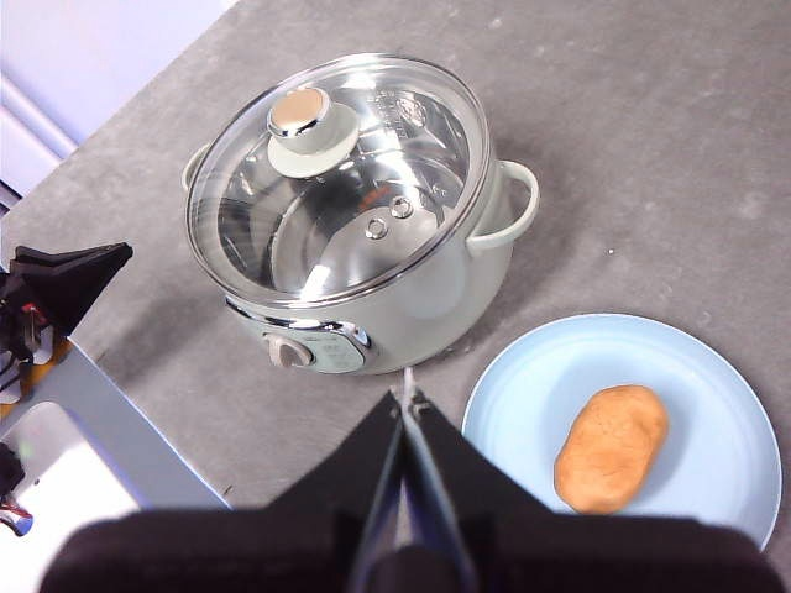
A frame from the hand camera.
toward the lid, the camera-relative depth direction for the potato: farther
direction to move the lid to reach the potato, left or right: right
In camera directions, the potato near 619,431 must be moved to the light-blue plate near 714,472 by 7.0 cm right, 3.2 cm down and 2.2 cm forward.
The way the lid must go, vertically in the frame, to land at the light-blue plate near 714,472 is down.
